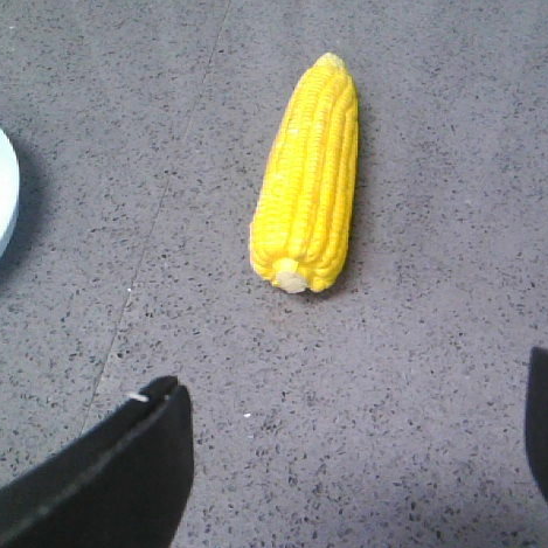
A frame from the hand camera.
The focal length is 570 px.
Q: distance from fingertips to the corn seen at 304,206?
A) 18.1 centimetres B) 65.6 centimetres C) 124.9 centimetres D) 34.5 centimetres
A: A
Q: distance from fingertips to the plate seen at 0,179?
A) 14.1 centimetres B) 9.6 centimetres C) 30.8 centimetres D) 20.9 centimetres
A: C
